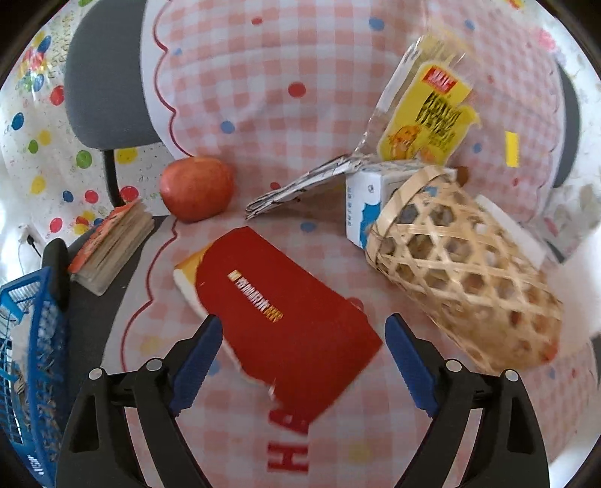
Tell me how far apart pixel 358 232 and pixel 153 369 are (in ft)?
0.54

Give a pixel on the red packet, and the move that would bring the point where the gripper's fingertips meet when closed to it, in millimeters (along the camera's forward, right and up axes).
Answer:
(286,319), offset (12, -10, -5)

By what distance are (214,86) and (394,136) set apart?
0.577ft

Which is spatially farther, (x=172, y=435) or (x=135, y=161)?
(x=135, y=161)

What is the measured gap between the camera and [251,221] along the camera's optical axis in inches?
8.82

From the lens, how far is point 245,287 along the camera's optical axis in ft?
0.52

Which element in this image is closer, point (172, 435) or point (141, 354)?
point (172, 435)

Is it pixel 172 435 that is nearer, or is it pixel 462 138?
pixel 172 435

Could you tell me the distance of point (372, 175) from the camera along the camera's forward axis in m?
0.15

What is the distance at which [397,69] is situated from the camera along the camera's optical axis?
146mm

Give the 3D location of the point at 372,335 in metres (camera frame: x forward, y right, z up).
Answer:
(0.138, 0.044, -0.051)

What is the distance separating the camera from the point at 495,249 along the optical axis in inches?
3.61

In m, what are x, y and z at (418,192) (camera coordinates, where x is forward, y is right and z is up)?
(0.117, 0.066, 0.037)

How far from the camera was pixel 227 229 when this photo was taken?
216 mm

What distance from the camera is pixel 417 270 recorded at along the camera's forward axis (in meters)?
0.12

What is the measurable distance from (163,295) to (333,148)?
204mm

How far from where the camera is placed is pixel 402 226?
0.12m

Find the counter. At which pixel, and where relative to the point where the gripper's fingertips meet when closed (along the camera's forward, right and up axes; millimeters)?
[263,113], offset (54, -36, 167)

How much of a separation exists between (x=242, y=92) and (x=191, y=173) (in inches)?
3.63
